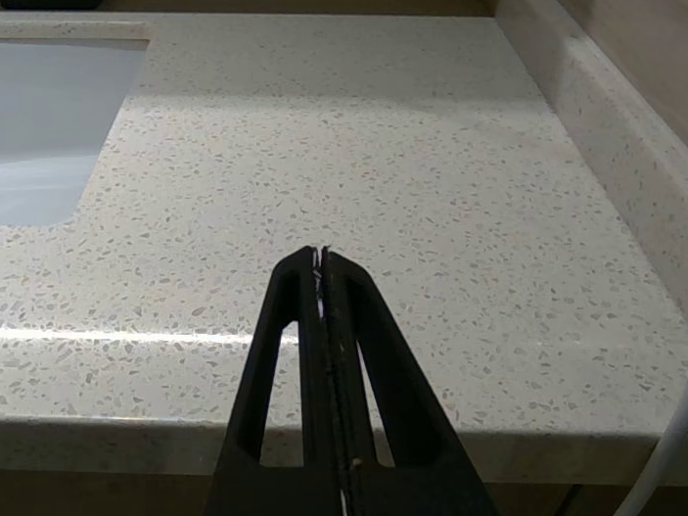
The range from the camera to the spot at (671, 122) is 30.1 centimetres.
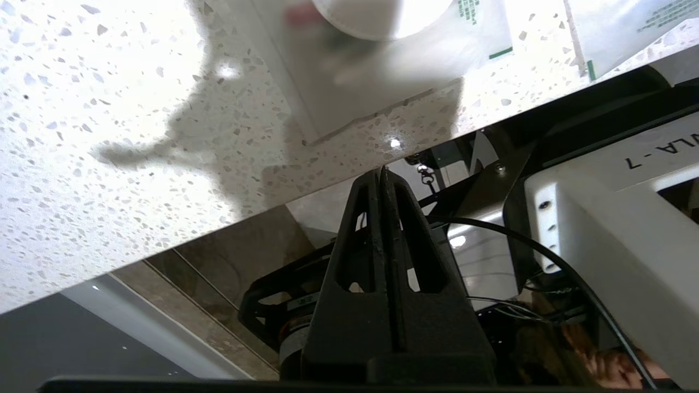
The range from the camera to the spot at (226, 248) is 82.8 centimetres.
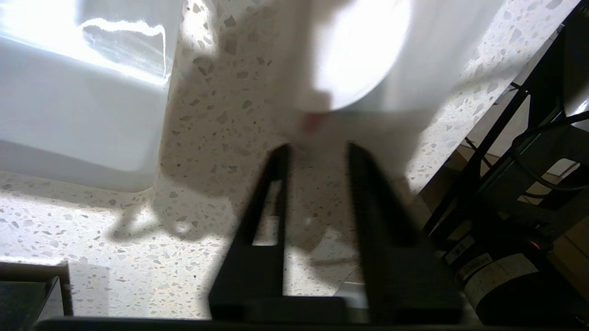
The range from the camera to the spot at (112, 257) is 16.2 centimetres.
